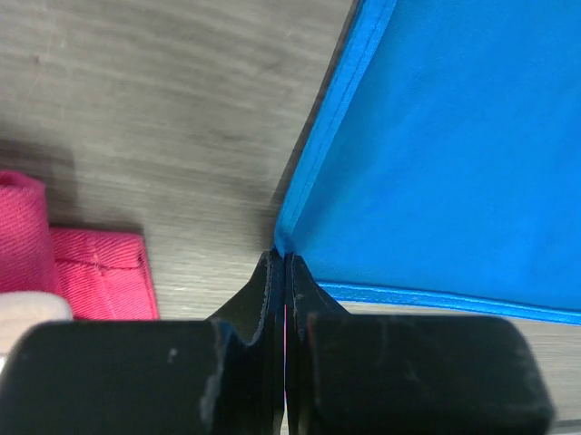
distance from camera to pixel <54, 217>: 0.12 m.
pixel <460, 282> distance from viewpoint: 0.20 m.
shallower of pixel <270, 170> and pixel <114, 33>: Pixel <114, 33>.
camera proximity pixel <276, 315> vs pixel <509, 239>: Pixel <276, 315>.
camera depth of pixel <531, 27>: 0.12 m.
